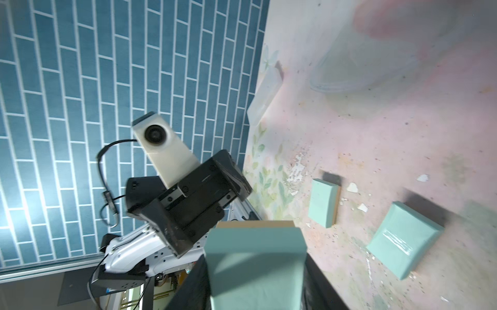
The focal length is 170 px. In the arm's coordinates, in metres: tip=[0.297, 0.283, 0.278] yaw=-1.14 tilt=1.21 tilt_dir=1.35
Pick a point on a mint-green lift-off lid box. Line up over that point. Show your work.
Mint-green lift-off lid box: at (408, 233)
Where the gripper would land: (453, 222)
Error right in the image ≈ -0.033 m
Error up in the image ≈ -0.015 m
Image right, in the arm's axes = (cos(yaw), sin(yaw)) = (cos(-1.14), sin(-1.14)) = (0.418, -0.909)
Image up, in the arm's axes = (-sin(yaw), cos(yaw)) = (0.909, 0.418)
Move = error right * image right + error up * image up = -0.033 * (0.418, -0.909) + (-0.015) * (0.909, 0.418) = (-0.027, 0.024) m
New position = tip + move = (0.297, 0.283) + (-0.027, 0.024) = (0.270, 0.307) m
Length of the move = sqrt((-0.027)^2 + 0.024^2) = 0.036 m
Lined up to begin with (within 0.02 m)? 0.036 >= 0.02, so no
